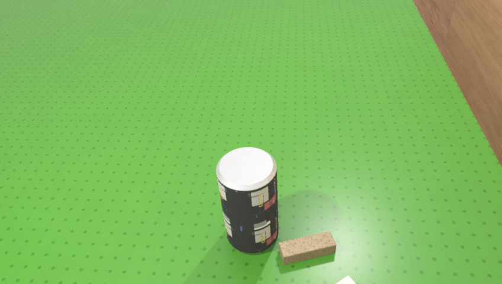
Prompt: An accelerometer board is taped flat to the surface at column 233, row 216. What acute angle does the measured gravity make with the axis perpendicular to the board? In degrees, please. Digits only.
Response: 90

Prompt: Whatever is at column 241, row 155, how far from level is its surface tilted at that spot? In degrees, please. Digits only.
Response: 0

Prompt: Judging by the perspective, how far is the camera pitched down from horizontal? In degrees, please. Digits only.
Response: 41

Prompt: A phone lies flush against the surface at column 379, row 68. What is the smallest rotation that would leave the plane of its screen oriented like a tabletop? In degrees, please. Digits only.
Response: 0

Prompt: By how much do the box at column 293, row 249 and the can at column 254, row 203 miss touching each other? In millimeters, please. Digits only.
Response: 9

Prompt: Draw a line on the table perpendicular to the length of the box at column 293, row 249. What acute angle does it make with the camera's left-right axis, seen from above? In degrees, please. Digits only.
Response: 80

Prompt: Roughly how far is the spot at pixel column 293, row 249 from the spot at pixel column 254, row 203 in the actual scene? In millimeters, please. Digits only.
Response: 89

